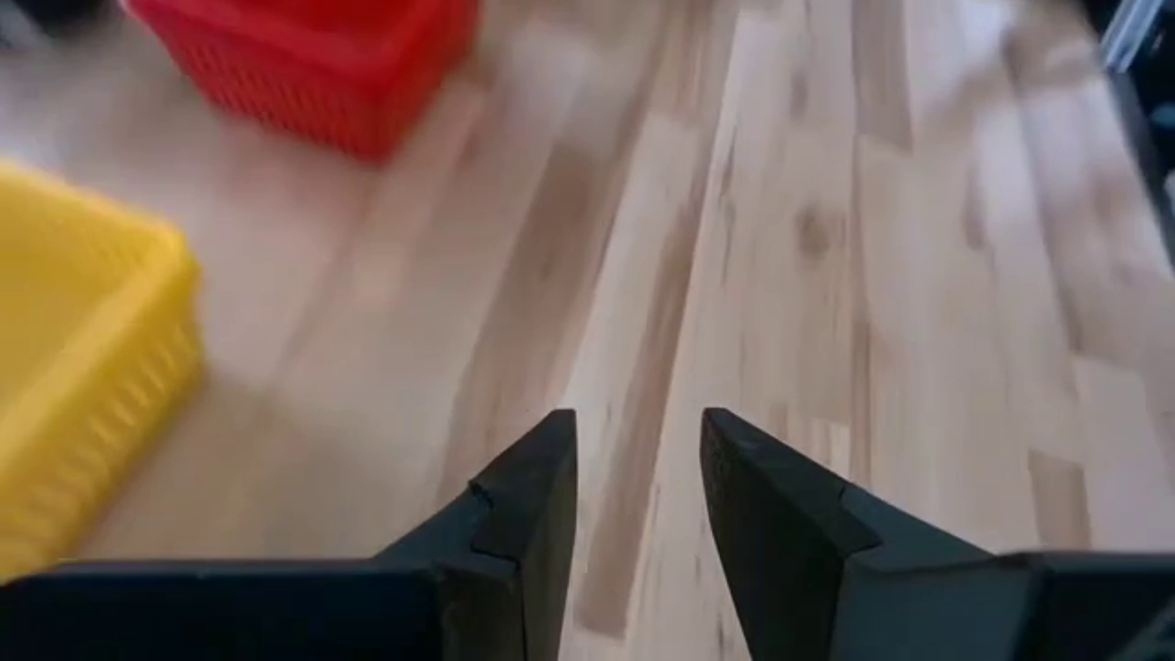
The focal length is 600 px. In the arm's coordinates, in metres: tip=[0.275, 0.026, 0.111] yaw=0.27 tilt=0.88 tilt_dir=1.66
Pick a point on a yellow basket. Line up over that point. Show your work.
Yellow basket: pixel (100, 338)
Spot straight below the gripper: (545, 556)
Offset right in the image ≈ -0.132 m
Offset up in the image ≈ 0.039 m
Image right, in the arm's axes = (cos(yaw), sin(yaw)) = (cos(0.27), sin(0.27)) = (0.964, 0.267)
Image up, in the arm's axes = (-sin(yaw), cos(yaw)) = (-0.267, 0.964)
Move = offset right × image right + offset up × image up = -0.132 × (0.964, 0.267) + 0.039 × (-0.267, 0.964) = (-0.138, 0.002) m
New position = tip + move = (0.275, 0.026) + (-0.138, 0.002) = (0.137, 0.028) m
Distance to move = √((-0.138)² + 0.002²) = 0.138 m
Already lined up (within 0.02 m)? 0.138 ≥ 0.02, so no
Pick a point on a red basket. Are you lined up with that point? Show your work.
Red basket: pixel (327, 67)
Spot straight below the gripper: (545, 556)
Offset right in the image ≈ -0.103 m
Offset up in the image ≈ 0.169 m
Image right, in the arm's axes = (cos(yaw), sin(yaw)) = (cos(0.27), sin(0.27)) = (0.964, 0.267)
Image up, in the arm's axes = (-sin(yaw), cos(yaw)) = (-0.267, 0.964)
Move = offset right × image right + offset up × image up = -0.103 × (0.964, 0.267) + 0.169 × (-0.267, 0.964) = (-0.144, 0.135) m
New position = tip + move = (0.275, 0.026) + (-0.144, 0.135) = (0.131, 0.161) m
Distance to move = √((-0.144)² + 0.135²) = 0.197 m
Lined up (within 0.02 m)? 0.197 ≥ 0.02, so no
